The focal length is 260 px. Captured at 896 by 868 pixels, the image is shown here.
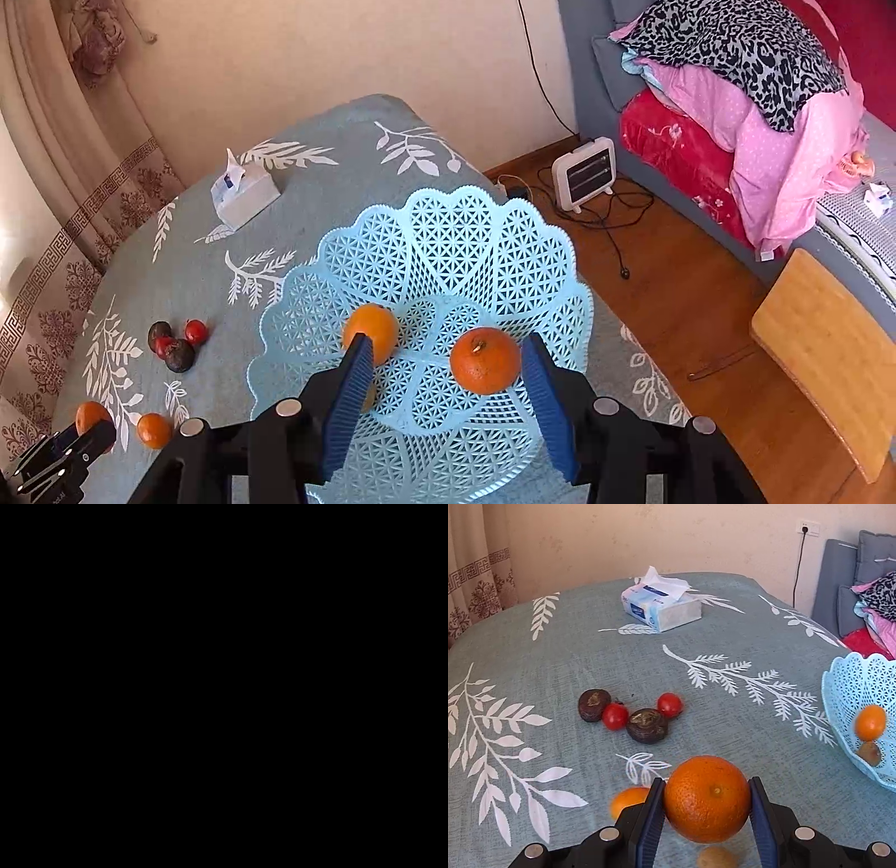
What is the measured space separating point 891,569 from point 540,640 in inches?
72.87

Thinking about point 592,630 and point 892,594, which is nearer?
point 592,630

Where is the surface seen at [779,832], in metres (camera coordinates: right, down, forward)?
(0.033, 0.045, 0.067)

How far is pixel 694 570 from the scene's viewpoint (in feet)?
3.928

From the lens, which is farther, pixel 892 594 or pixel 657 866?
pixel 892 594

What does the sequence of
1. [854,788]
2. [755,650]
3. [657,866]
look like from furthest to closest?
[755,650] → [854,788] → [657,866]

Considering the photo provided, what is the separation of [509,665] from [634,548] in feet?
2.958

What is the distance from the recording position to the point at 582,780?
22.2 centimetres

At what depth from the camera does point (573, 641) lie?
0.411 m

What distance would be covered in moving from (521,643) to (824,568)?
1629 mm

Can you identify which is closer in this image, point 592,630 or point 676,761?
point 676,761

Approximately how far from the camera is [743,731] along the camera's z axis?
0.260 metres

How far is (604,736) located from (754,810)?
19.9cm

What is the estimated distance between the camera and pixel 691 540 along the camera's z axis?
3.612ft

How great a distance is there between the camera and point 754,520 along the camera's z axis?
1.092m

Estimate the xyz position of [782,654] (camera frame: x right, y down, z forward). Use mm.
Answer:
(167, -52, 372)

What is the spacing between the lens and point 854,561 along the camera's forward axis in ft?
3.932

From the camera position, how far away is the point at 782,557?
1.251 metres

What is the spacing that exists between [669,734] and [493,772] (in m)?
0.202

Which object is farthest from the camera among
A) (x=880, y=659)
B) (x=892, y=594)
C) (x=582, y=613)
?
(x=892, y=594)

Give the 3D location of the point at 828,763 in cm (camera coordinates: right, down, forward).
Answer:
(15.8, 7.6, 22.1)

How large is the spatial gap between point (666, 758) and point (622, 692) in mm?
109

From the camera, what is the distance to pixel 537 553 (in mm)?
928
